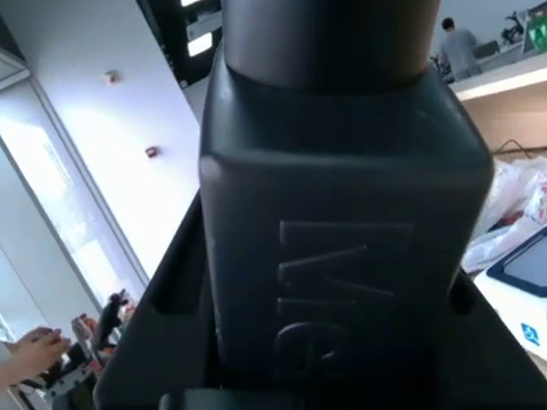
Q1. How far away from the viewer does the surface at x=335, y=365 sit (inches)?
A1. 2.9

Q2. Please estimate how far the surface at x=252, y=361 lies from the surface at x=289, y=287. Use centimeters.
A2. 1.9

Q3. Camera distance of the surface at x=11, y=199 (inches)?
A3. 99.5

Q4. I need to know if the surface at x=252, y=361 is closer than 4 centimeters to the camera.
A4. no

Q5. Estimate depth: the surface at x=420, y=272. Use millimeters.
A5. 60

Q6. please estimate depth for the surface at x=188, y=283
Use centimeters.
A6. 8.4

